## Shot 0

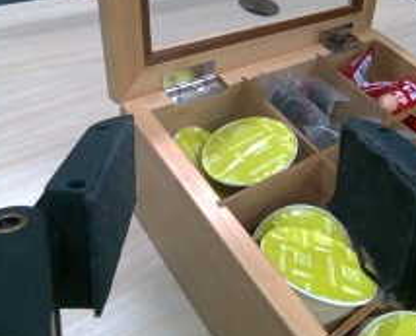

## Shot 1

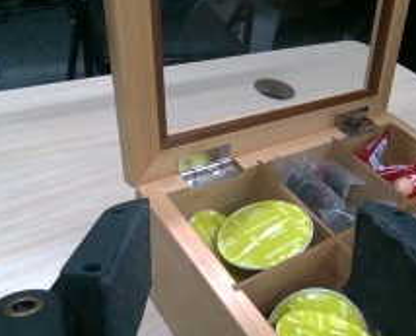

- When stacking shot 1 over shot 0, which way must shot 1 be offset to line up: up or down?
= up
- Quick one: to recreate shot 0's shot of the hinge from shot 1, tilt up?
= no
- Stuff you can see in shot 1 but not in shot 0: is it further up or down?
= up
